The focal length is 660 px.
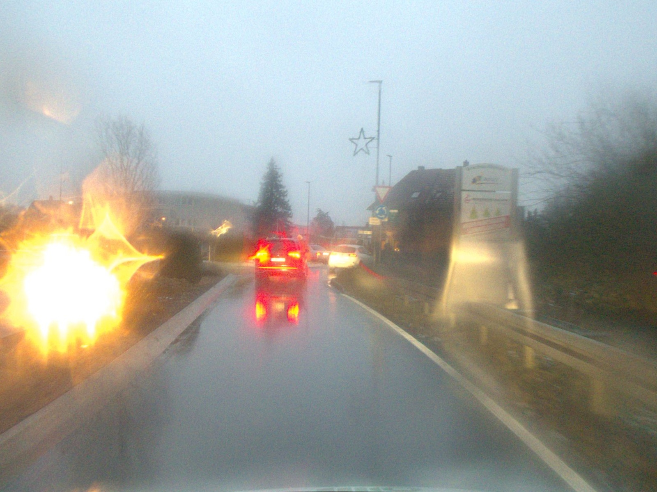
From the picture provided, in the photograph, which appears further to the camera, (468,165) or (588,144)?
(588,144)

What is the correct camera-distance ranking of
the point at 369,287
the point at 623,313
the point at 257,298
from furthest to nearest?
the point at 257,298
the point at 369,287
the point at 623,313

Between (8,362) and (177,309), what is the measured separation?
6154 millimetres

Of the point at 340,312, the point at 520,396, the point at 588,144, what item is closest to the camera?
the point at 520,396

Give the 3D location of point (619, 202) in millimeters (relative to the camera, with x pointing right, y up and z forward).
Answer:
(3716, 534, 8425)

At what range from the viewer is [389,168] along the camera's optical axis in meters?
27.6

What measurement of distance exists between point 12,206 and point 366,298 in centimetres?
1554

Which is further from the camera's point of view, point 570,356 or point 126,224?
point 126,224

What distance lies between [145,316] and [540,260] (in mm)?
6917

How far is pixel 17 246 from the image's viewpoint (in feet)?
159

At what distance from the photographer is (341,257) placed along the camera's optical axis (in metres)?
35.5

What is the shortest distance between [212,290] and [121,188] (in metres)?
7.64

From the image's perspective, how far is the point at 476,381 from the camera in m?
7.35

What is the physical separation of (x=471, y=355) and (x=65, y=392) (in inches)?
214

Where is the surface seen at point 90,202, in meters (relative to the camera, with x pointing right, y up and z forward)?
(-4.00, 0.69, 11.19)

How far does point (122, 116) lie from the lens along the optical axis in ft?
37.6

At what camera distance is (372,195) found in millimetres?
27761

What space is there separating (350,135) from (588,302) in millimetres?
19417

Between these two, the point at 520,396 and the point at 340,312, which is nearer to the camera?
the point at 520,396

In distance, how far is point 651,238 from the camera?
8307mm

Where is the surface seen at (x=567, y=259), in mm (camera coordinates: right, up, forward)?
(4021, -223, 11106)

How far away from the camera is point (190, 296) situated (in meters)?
16.3

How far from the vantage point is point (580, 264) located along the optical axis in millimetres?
10874
